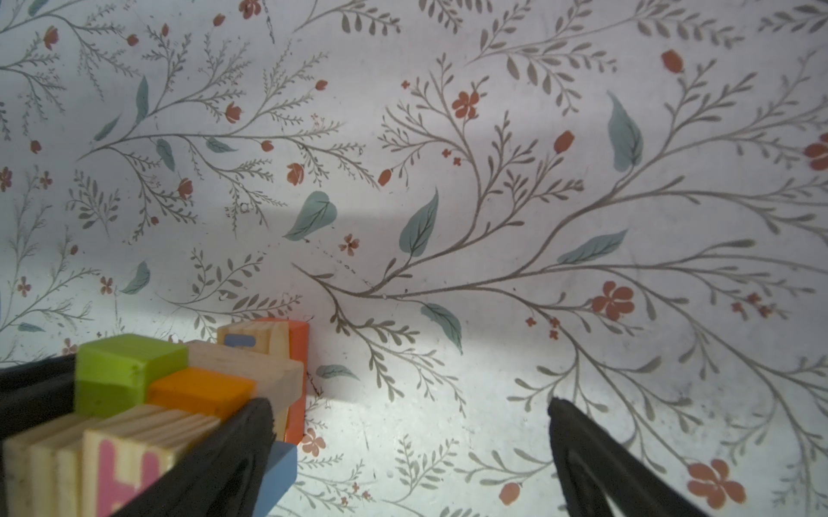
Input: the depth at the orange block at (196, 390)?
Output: 3 in
